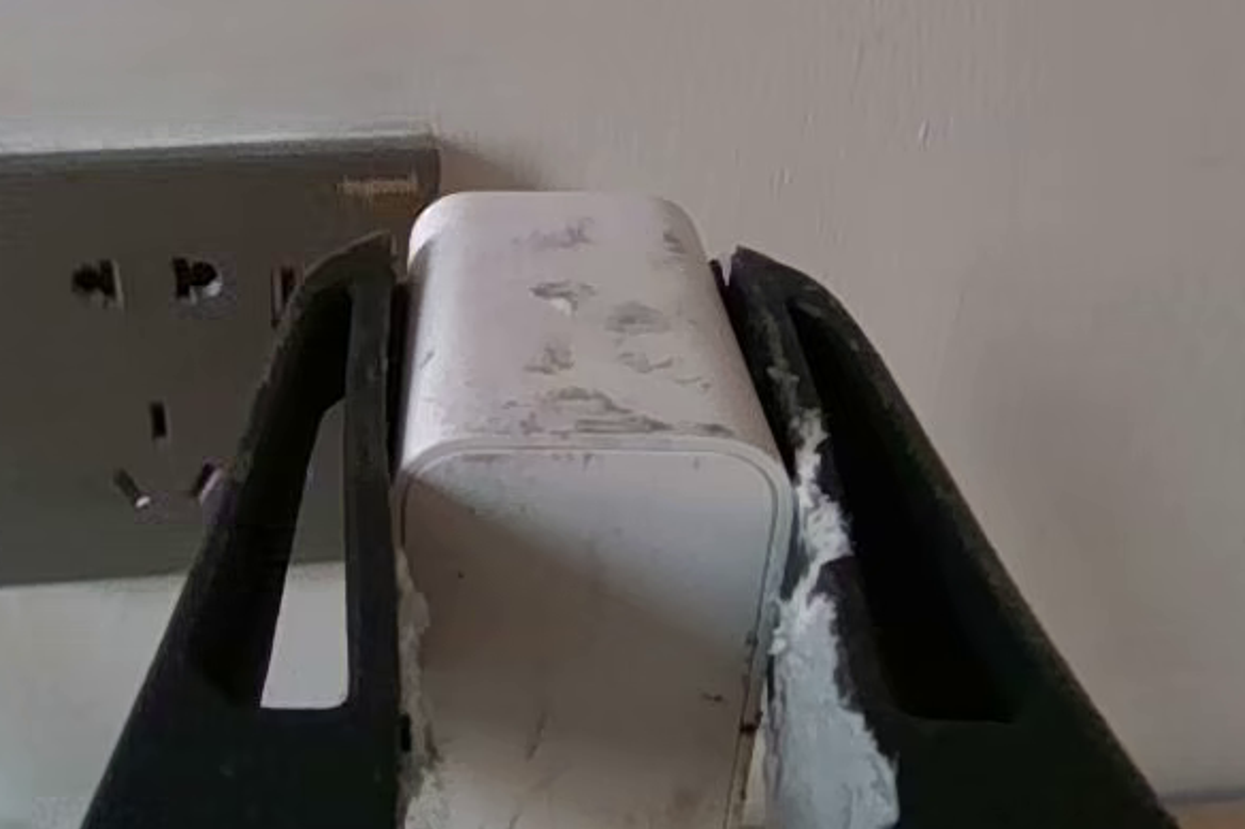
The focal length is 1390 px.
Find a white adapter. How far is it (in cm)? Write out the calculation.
Location: (580, 510)
Edge pixels: (404, 566), (779, 574)
Size in the image = sqrt((779 - 404)**2 + (574 - 566)**2) = 375 px
True size ~ 2.6 cm
Distance from the camera = focal length * true size / size in the image = 1390 * 2.6 / 375 = 9.6 cm
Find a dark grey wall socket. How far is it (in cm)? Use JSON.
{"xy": [103, 356], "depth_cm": 24.6}
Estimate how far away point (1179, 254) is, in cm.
27.0
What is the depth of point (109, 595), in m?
0.281
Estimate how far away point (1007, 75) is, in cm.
24.7
